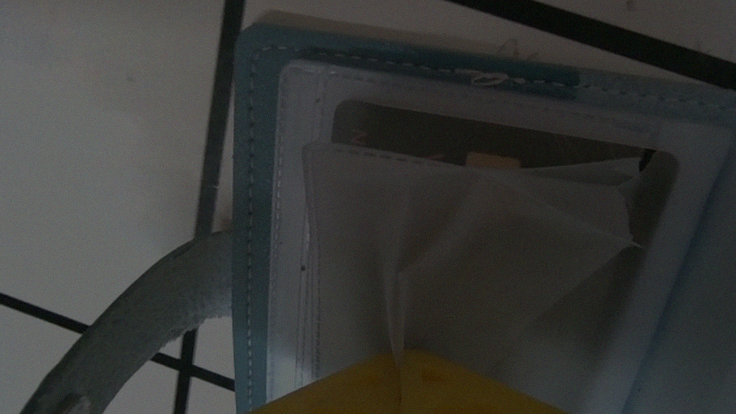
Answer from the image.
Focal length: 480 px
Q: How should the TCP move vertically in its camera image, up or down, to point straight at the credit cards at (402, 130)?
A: up
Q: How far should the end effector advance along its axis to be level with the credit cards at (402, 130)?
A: about 1.3 cm
